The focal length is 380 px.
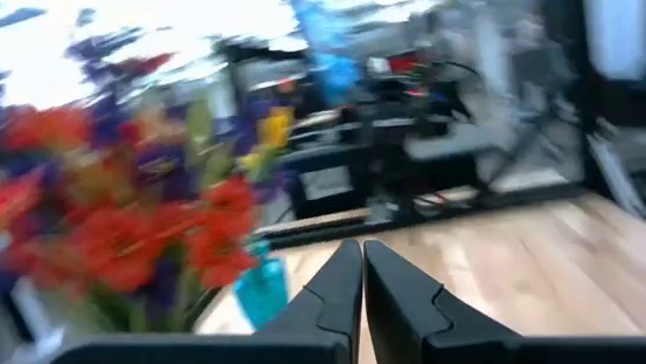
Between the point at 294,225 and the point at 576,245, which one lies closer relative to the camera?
the point at 576,245

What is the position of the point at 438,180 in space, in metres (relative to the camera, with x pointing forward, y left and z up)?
(1.069, -0.328, 0.003)

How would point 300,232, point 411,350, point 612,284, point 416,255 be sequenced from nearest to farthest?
point 411,350, point 612,284, point 416,255, point 300,232

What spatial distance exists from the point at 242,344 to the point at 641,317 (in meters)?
0.496

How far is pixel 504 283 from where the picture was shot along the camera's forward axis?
0.498 metres

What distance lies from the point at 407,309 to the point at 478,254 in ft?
1.916

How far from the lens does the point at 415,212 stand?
2.545 feet

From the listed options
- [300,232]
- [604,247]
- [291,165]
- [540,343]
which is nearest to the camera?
[540,343]

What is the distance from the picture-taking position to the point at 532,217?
666 millimetres

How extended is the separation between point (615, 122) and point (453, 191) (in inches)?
12.46

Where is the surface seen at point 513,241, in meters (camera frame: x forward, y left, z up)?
(0.600, -0.306, -0.096)

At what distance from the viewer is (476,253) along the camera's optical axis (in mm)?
599

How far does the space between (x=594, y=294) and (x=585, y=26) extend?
455 mm

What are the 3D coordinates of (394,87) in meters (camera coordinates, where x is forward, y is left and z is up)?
(0.630, -0.118, 0.157)

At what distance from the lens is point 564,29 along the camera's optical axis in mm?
637

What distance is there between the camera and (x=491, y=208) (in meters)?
0.745

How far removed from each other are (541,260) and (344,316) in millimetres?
564

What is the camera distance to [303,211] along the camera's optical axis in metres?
1.642

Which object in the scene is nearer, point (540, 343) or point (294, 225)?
point (540, 343)

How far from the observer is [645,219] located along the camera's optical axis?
21.97 inches

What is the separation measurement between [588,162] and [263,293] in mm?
628

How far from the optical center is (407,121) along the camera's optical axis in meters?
0.600

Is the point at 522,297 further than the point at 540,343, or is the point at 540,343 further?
the point at 522,297
